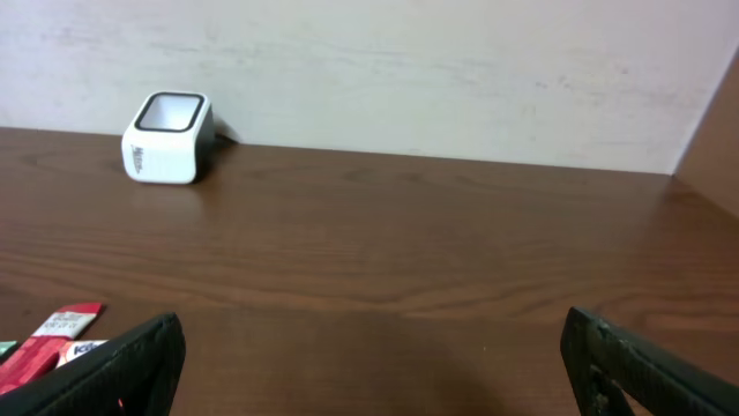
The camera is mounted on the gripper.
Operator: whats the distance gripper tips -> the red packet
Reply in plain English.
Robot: Approximately 0.277 meters.
